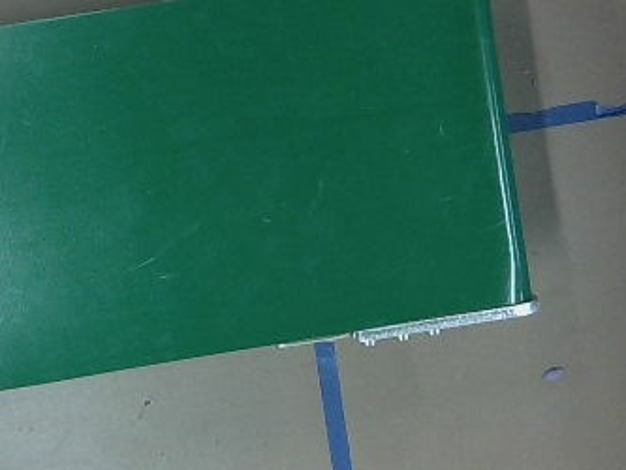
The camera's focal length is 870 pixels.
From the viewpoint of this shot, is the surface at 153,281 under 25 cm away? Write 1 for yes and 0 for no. 0
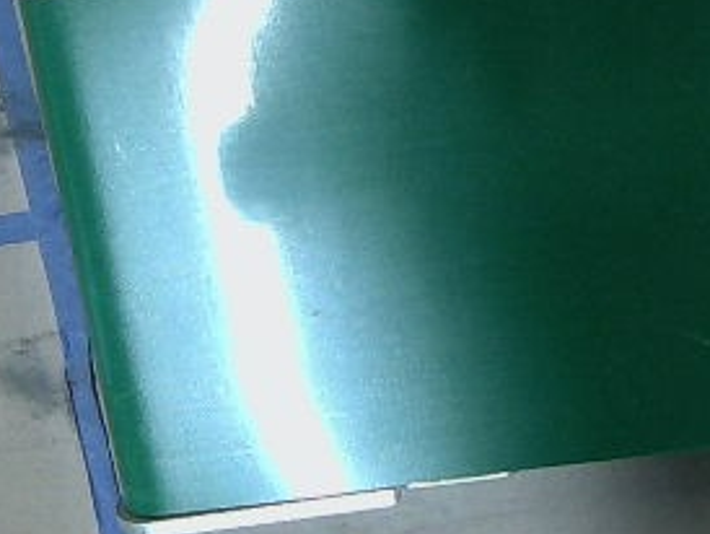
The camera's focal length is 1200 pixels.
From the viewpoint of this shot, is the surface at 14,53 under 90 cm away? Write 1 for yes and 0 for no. 1
